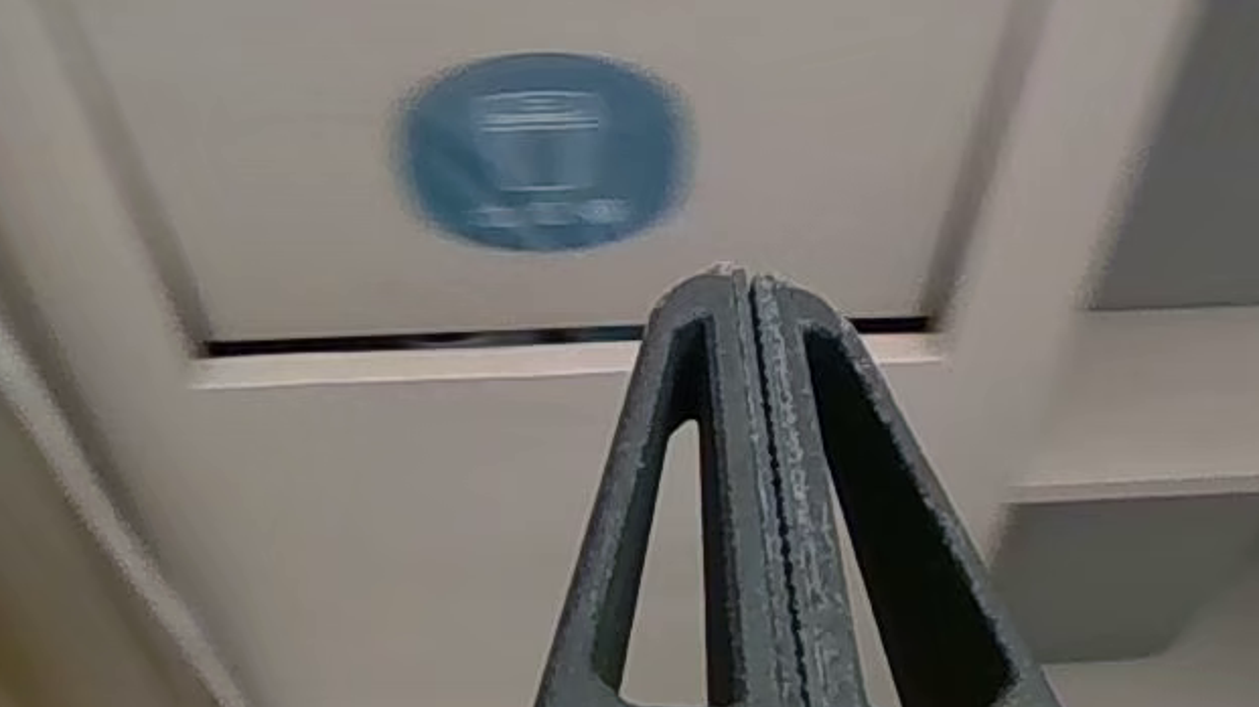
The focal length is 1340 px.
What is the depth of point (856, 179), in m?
0.485
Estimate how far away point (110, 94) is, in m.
0.428
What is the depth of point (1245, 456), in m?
0.660
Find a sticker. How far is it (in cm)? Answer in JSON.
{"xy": [544, 130], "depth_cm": 45.4}
